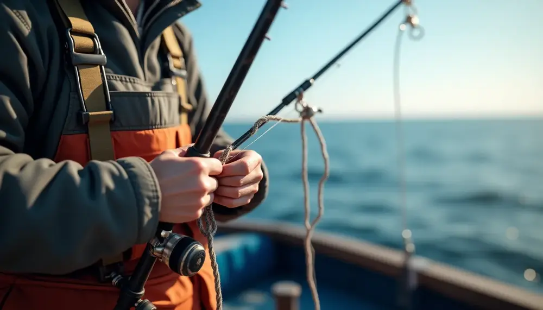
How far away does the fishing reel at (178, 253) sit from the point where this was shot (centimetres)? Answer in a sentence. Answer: Seen from the camera, the fishing reel at (178, 253) lies at a depth of 66.1 cm.
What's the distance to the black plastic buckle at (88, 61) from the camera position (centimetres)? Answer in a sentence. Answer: Seen from the camera, the black plastic buckle at (88, 61) lies at a depth of 67.7 cm.
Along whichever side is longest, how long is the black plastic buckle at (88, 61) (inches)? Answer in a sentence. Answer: The maximum extent of the black plastic buckle at (88, 61) is roughly 4.5 in.
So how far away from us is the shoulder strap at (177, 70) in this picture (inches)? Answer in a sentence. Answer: Looking through the camera, the shoulder strap at (177, 70) is about 33.5 in away.
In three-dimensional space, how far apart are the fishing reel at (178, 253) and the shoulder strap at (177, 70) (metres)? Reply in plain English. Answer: Straight-line distance, the fishing reel at (178, 253) to the shoulder strap at (177, 70): 0.318 m.
